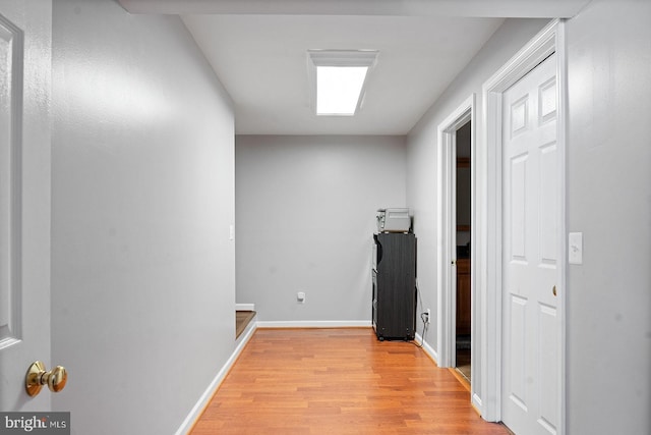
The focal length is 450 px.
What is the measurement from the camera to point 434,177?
4.24 meters

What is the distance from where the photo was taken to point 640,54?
1498mm

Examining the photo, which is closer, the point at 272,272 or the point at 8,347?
the point at 8,347

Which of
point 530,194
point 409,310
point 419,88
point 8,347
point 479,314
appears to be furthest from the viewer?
point 409,310

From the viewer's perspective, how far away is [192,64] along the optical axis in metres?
2.82

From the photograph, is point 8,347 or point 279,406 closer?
point 8,347

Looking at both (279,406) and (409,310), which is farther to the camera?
(409,310)

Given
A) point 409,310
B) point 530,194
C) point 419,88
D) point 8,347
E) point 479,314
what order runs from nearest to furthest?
point 8,347, point 530,194, point 479,314, point 419,88, point 409,310

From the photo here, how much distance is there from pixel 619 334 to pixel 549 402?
0.84 meters

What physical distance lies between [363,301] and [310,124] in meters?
2.31

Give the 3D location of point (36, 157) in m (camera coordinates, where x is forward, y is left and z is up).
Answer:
(0.97, 0.63, 0.13)

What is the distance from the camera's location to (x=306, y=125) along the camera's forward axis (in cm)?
524

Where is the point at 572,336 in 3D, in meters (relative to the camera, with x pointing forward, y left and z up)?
(1.92, -1.06, -0.51)

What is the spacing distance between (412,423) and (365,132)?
145 inches

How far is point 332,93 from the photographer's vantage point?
383cm

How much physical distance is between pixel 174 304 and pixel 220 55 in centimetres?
174

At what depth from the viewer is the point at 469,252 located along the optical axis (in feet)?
16.3

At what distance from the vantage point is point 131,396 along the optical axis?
1.86 meters

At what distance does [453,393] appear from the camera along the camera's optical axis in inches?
131

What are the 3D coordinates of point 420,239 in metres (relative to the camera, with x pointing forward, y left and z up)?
(4.81, -1.02, -0.24)

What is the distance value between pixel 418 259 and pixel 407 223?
420mm

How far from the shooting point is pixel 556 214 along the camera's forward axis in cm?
215

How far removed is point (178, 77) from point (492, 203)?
6.69ft
